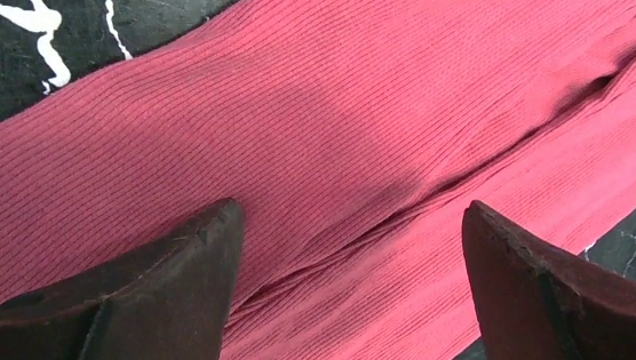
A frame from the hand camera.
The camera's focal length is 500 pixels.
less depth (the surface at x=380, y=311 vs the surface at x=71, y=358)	surface at x=71, y=358
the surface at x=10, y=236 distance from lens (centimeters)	12.8
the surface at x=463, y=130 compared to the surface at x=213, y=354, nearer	surface at x=213, y=354
